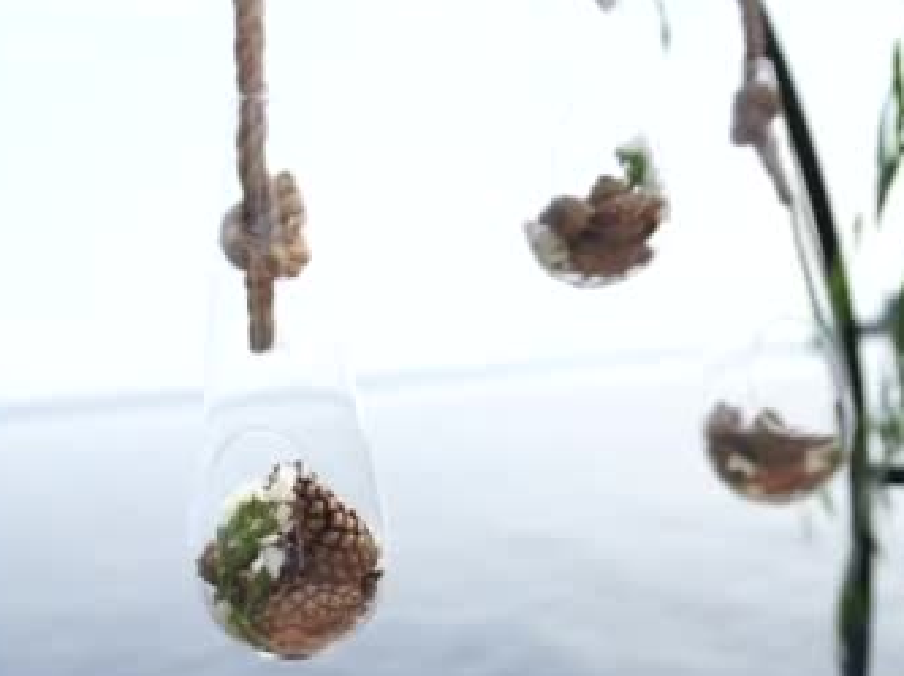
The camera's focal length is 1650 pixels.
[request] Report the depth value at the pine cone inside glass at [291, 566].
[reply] Estimated at 59.8 centimeters.
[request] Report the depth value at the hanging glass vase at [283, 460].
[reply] Estimated at 58.5 centimeters.
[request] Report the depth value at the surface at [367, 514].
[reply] Estimated at 60.0 centimeters.
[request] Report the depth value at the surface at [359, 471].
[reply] Estimated at 59.2 centimeters.
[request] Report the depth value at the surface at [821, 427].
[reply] Estimated at 68.3 centimeters.
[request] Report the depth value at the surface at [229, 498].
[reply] Estimated at 59.4 centimeters.
